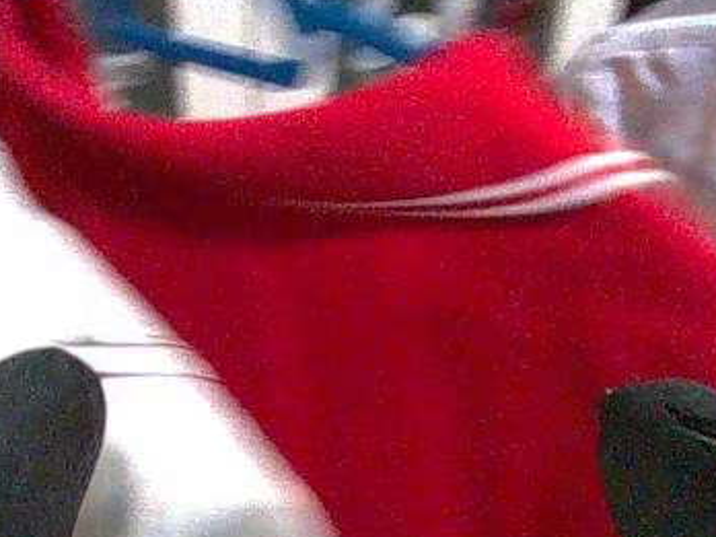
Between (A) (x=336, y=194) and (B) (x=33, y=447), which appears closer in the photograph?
(B) (x=33, y=447)

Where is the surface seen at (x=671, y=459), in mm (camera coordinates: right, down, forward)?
(32, 20, 87)

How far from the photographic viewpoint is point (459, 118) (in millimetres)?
159

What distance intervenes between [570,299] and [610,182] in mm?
23

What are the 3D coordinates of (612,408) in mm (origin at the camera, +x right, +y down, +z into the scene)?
(30, 17, 102)

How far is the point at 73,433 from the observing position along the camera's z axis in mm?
86

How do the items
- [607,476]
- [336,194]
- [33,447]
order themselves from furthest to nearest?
[336,194] > [607,476] > [33,447]

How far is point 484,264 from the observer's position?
16.8 cm

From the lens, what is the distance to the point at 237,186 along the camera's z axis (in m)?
0.178

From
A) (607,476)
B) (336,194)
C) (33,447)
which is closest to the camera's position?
(33,447)

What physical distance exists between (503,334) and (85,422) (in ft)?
0.316

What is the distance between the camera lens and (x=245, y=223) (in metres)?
0.185

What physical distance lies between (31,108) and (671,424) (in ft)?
0.541

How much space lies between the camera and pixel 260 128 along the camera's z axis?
171 millimetres

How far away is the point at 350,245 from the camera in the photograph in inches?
7.07

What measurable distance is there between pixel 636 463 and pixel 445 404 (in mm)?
79

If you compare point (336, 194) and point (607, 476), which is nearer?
point (607, 476)

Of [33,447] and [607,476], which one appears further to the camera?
[607,476]

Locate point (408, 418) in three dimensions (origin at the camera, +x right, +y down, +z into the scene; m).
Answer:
(0.010, 0.032, 0.176)

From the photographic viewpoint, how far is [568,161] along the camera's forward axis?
6.13 inches

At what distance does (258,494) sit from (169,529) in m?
0.017

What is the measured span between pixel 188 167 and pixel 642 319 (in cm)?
9.7

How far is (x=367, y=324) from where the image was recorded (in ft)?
0.590
